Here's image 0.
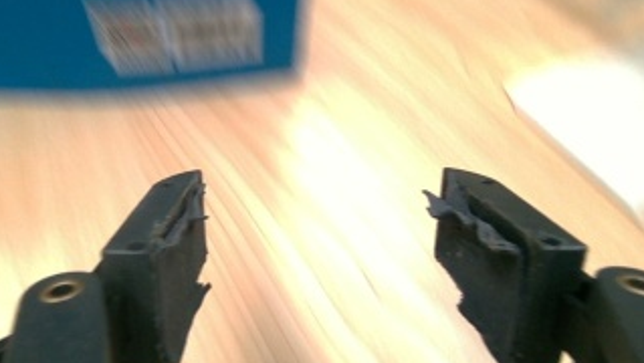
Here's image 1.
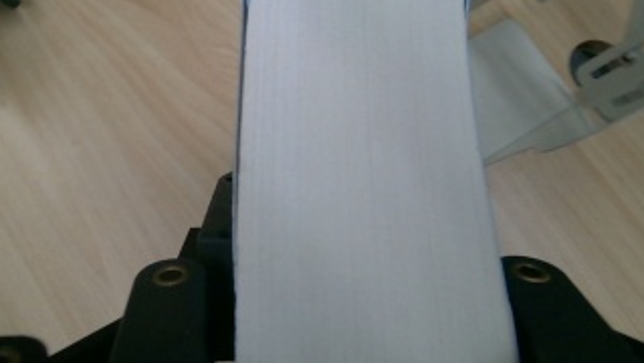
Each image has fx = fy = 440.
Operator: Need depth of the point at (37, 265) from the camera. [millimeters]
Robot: Its depth is about 279 mm.
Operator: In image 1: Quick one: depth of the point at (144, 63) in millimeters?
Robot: It's about 311 mm away.
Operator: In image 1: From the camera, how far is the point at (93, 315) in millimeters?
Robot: 279 mm from the camera.
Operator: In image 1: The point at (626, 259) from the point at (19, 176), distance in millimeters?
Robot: Around 436 mm, point to point.
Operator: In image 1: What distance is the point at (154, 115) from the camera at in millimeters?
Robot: 306 mm or so.
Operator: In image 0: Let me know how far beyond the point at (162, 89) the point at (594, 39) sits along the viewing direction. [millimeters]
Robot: 62 mm, approximately.
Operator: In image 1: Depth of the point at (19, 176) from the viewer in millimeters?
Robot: Roughly 286 mm from the viewpoint.
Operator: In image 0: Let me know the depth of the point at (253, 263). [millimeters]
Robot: That's 159 mm.
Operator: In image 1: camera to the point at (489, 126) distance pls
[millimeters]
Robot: It's 337 mm away.
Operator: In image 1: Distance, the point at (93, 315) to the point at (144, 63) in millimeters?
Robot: About 180 mm.
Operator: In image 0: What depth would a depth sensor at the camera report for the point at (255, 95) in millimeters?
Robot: The depth is 207 mm.
